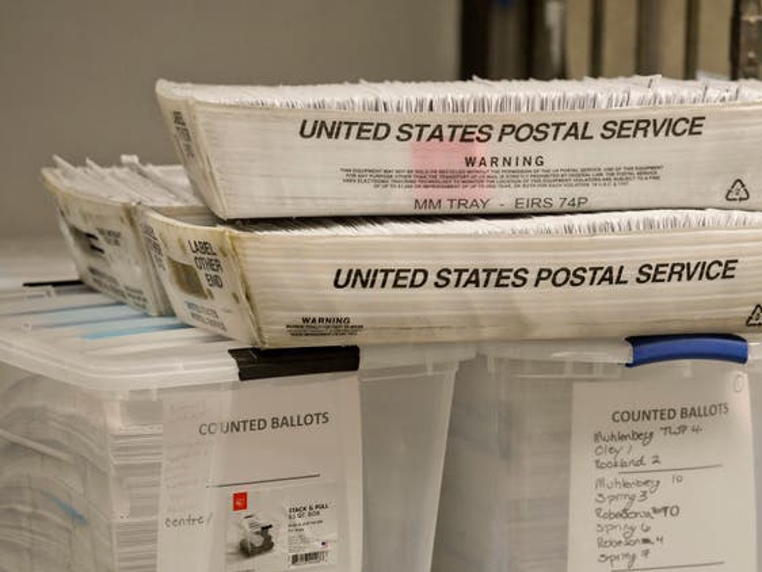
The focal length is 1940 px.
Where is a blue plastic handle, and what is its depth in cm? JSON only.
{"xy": [688, 349], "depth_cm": 176.8}
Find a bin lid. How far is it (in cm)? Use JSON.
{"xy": [688, 346], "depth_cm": 176.9}
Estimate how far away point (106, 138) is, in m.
2.86
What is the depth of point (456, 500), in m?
1.86
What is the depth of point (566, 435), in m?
1.78
